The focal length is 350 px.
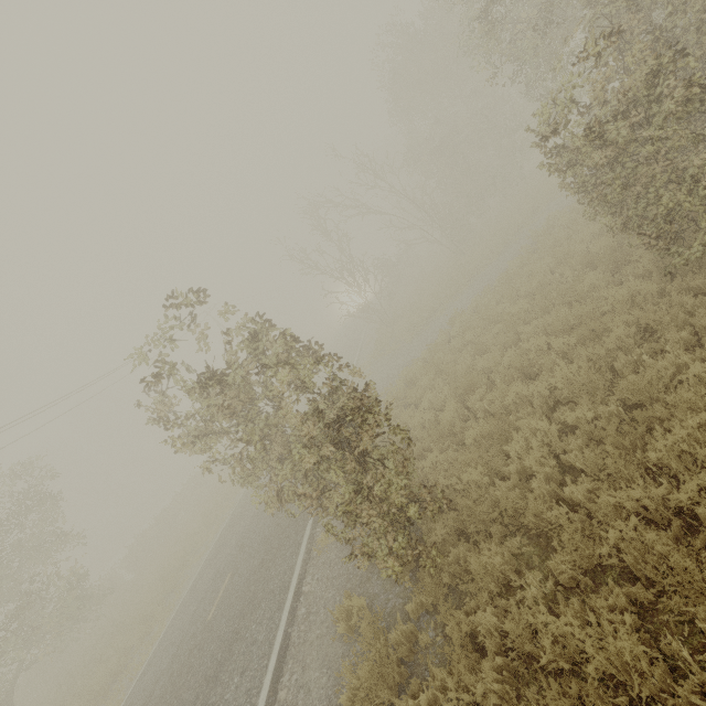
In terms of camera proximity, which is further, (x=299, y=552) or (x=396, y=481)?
(x=299, y=552)

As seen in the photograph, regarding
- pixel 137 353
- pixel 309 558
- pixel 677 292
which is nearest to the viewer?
pixel 137 353

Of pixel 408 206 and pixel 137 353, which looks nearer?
pixel 137 353

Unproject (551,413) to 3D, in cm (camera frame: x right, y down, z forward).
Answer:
(388, 118, 692)

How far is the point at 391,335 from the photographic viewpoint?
68.9 ft

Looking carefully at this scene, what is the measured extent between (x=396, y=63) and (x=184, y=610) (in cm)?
3129

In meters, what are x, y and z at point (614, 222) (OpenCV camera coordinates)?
(5.60, -2.79, 7.54)

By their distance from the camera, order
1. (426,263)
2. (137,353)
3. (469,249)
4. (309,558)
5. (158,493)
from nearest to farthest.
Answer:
(137,353), (309,558), (469,249), (426,263), (158,493)

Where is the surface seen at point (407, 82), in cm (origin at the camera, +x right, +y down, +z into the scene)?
(393, -1947, 2538)

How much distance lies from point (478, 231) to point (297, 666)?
27.4 meters

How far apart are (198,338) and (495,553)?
6.11m

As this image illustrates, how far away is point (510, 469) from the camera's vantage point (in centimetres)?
621

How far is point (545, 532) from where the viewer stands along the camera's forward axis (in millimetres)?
5184

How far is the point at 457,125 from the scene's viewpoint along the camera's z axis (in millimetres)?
25328

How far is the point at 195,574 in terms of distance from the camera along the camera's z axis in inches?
576

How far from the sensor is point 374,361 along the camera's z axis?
19938mm

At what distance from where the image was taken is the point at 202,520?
66.4ft

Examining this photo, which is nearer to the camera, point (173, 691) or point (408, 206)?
point (173, 691)

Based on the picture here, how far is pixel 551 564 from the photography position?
4.15 meters

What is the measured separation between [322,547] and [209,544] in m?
10.5

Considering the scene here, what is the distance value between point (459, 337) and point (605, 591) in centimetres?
907

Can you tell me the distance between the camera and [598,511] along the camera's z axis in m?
4.63
